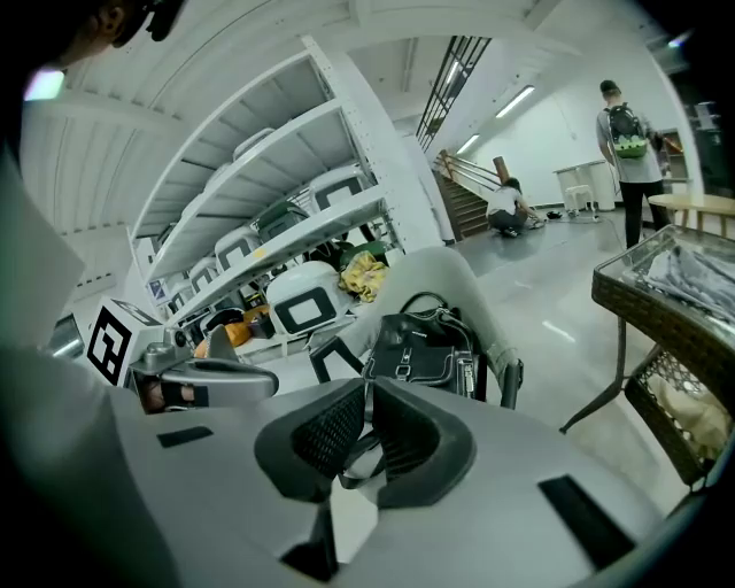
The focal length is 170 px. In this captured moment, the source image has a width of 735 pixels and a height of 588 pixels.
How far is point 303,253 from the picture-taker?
1.385 metres

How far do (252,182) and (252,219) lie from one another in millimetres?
542

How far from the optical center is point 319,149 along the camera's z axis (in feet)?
2.588

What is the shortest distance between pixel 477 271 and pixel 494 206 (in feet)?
3.729

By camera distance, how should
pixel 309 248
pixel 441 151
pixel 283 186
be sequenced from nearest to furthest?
pixel 283 186, pixel 309 248, pixel 441 151

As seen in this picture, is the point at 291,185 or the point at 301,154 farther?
the point at 291,185

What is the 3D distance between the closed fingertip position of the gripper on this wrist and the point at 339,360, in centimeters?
51.6

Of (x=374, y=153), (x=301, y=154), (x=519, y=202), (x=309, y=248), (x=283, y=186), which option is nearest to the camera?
(x=374, y=153)

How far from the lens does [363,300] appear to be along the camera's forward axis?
29.58 inches

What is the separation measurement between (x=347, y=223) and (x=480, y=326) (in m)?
1.061

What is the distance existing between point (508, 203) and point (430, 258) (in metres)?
2.269

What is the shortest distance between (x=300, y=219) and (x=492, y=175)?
4463 mm

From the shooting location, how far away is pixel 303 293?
2.128 feet

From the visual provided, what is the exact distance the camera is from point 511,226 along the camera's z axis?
5.960 ft

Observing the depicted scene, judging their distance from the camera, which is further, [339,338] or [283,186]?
[283,186]

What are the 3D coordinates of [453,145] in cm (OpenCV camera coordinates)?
(243.4, -427.9, 377.0)

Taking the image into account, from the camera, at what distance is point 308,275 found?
654 mm

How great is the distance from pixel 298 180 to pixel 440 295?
3.965 ft

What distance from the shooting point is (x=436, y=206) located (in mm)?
2869

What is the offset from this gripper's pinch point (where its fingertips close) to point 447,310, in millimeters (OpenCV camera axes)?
(202, -11, 298)

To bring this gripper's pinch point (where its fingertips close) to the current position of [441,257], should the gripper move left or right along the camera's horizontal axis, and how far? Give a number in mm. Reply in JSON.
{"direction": "right", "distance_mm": 198}

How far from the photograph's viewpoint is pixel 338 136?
72.4 cm

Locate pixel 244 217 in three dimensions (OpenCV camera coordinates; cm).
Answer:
(-95.6, -58.7, 110.0)

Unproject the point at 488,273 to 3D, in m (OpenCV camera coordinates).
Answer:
(1.121, -0.186, 1.420)

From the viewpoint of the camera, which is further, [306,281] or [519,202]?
[519,202]

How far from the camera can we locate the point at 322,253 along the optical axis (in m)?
1.376

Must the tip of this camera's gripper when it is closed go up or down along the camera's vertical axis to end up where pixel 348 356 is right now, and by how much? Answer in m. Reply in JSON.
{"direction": "down", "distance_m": 0.160}
